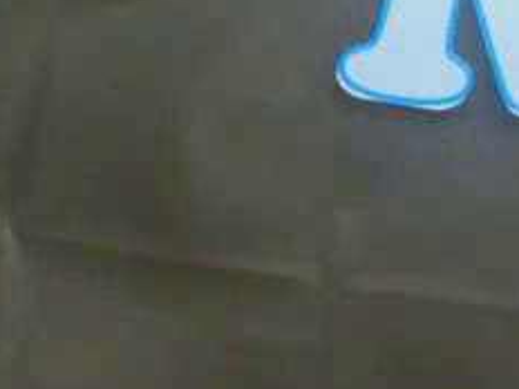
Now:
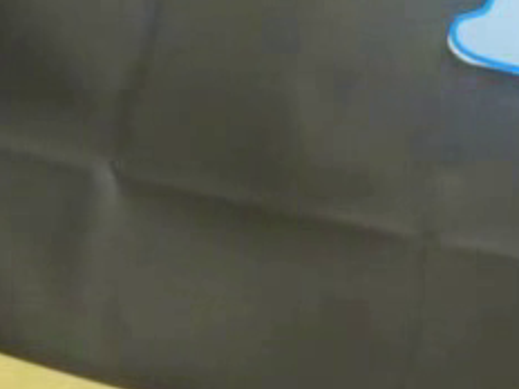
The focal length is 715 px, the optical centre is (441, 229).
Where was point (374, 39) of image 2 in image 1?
[264, 78]
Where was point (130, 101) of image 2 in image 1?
[25, 154]
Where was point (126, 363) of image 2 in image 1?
out of view
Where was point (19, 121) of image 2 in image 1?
out of view
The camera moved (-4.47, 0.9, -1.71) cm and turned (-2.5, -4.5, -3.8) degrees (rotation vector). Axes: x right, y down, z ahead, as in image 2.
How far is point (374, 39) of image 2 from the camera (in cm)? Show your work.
In image 1: (264, 78)
Lens distortion: too large to triangulate
Estimated depth: about 71.8 cm
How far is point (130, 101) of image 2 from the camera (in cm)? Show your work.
In image 1: (25, 154)
Lens distortion: too large to triangulate
Estimated depth: about 70.9 cm
